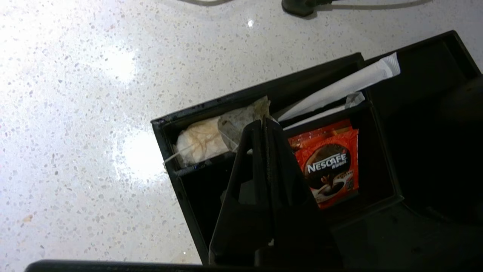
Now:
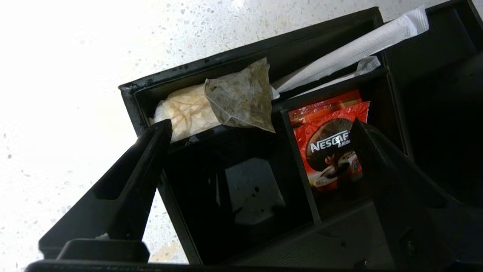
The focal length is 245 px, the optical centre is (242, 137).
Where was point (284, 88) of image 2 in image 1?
[284, 118]
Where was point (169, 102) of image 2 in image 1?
[189, 132]
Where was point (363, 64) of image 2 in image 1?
[351, 97]
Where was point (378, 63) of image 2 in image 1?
[363, 98]
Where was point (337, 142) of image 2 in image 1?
[331, 164]
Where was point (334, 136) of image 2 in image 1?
[328, 159]
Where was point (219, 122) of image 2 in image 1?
[228, 149]
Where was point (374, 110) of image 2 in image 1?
[363, 136]
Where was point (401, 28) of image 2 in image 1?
[379, 70]
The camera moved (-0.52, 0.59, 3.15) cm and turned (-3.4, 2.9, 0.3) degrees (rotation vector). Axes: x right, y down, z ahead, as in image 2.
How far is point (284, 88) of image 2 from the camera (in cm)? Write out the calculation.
In image 1: (284, 118)
Lens distortion: small
Corrected for the turn = (284, 118) rotated by (3.4, -2.9, -0.3) degrees = (271, 103)
Disparity in y = 103 - 88 = 15 px
Pixels from centre = 103 - 137 = -34 px
Depth = (focal length * move down - pixels from centre * move ahead) / disparity = (245 * 0.59 - (-34) * 3.15) / 15 = (144.55 - (-107.1)) / 15 = 251.65 / 15 = 16.8 cm
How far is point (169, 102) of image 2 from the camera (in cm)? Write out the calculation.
In image 1: (189, 132)
Lens distortion: small
Corrected for the turn = (189, 132) rotated by (3.4, -2.9, -0.3) degrees = (176, 118)
Disparity in y = 118 - 102 = 16 px
Pixels from centre = 118 - 137 = -19 px
Depth = (focal length * move down - pixels from centre * move ahead) / disparity = (245 * 0.59 - (-19) * 3.15) / 16 = (144.55 - (-59.85)) / 16 = 204.4 / 16 = 12.8 cm
